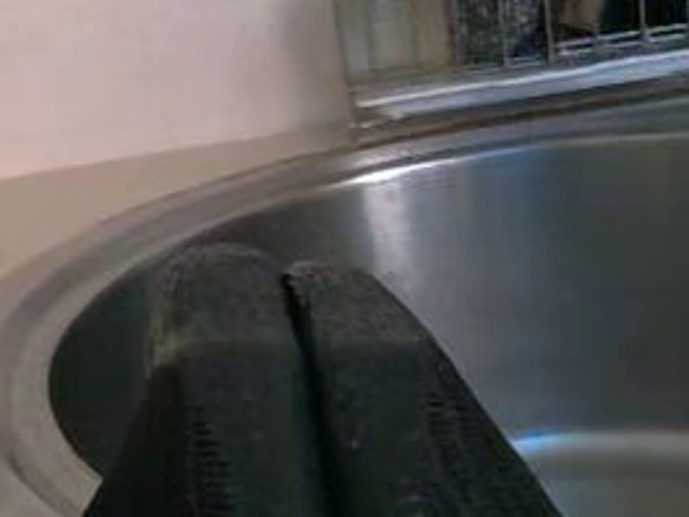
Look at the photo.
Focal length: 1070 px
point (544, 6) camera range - 0.535 metres
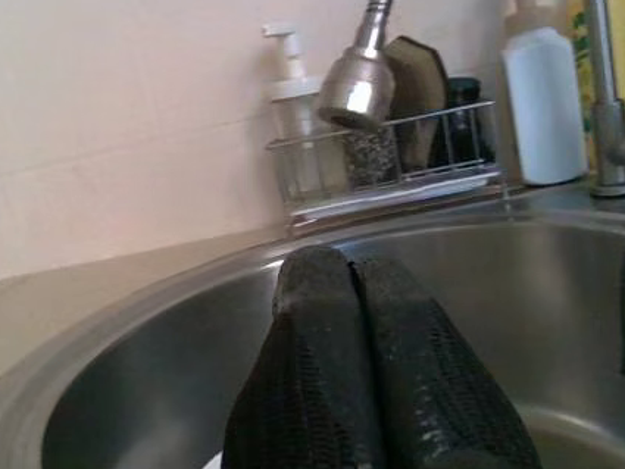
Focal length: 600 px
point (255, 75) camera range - 0.565 metres
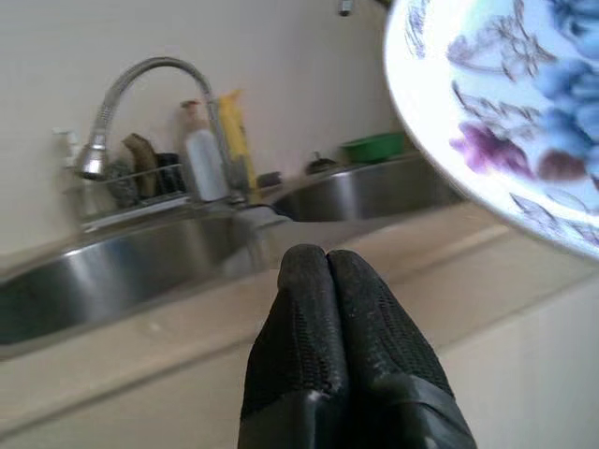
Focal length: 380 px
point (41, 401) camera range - 0.202 metres
